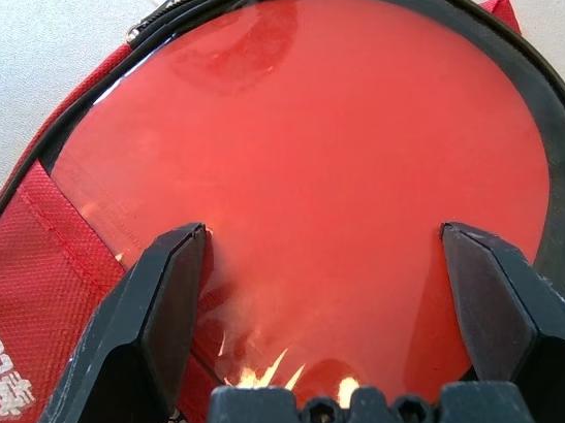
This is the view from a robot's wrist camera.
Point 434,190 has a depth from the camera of 13 cm.
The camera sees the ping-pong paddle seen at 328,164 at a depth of 13 cm.
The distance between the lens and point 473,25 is 16 cm.
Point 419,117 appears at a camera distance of 14 cm.
